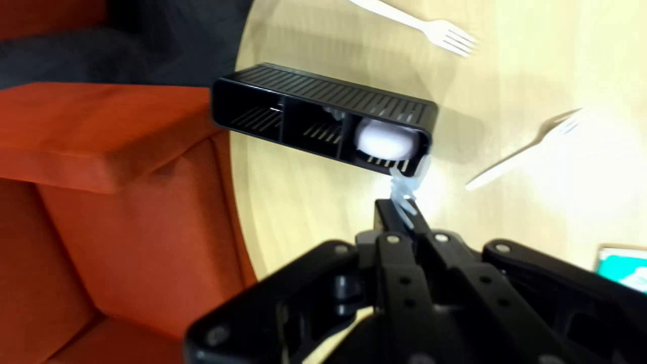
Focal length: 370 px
How far off is the point at (x=145, y=99) from whoever took this picture? -> 957 mm.
How far does the point at (x=523, y=177) lie from the point of view of this shot? -> 461 mm.
How far does the camera sit from the point at (x=580, y=194)? -> 448 mm.
Find the real distance, not the image one, between the point at (x=138, y=77) and the point at (x=145, y=99). -> 452 mm.
Let me know the depth of the point at (x=33, y=319). -> 1102 mm.
